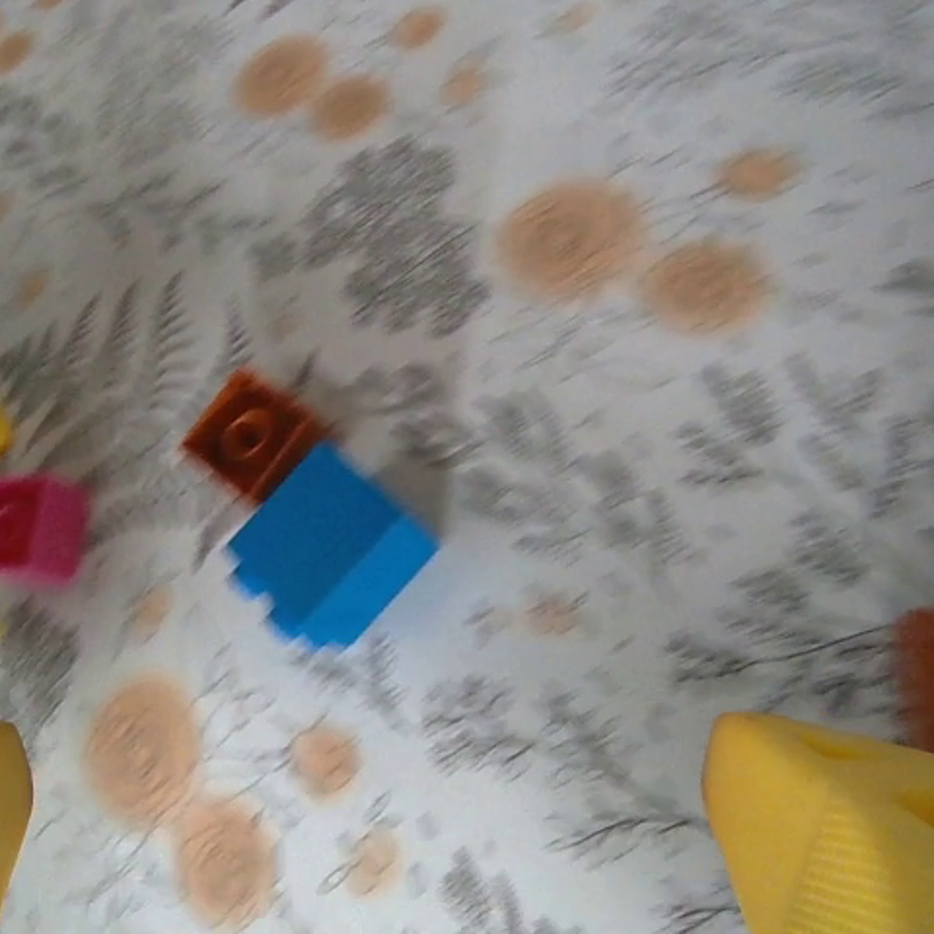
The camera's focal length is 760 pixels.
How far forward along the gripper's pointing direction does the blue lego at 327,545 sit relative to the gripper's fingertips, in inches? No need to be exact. 3 in
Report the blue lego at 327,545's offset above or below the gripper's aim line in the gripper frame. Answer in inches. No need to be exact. down 1 in
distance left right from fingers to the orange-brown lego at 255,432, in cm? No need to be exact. left 3 cm
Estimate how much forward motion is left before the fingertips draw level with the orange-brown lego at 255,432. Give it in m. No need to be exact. 0.13 m
